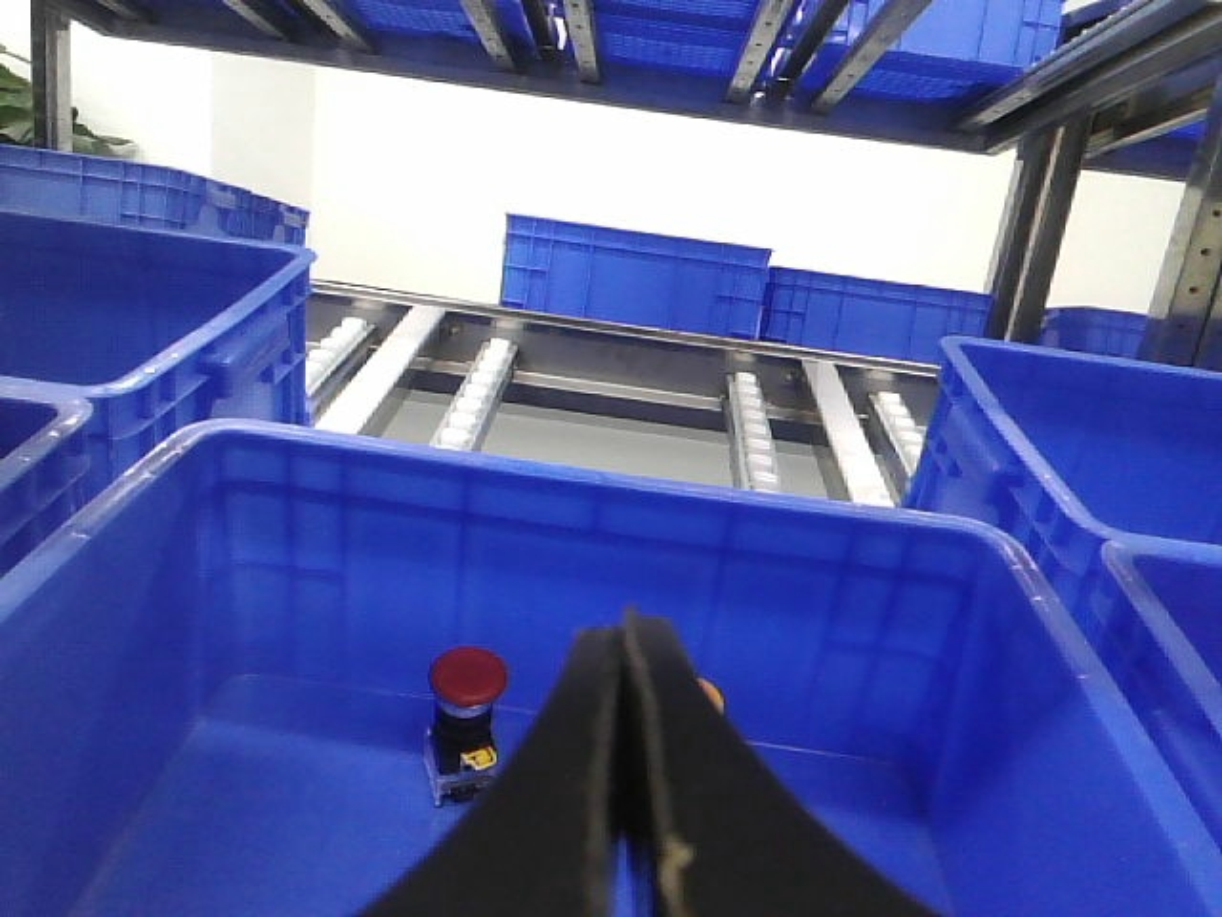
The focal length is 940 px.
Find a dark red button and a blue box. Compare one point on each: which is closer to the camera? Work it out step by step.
Dark red button: pixel (468, 677), depth ≈ 46.5 cm
Blue box: pixel (44, 182), depth ≈ 147.8 cm
Comparison: 46.5 < 147.8
Closer to the camera: dark red button
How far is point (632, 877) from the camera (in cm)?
10.2
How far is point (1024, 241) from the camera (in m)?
1.859
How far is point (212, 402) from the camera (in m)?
0.613
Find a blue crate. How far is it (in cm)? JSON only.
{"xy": [188, 352], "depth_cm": 57.2}
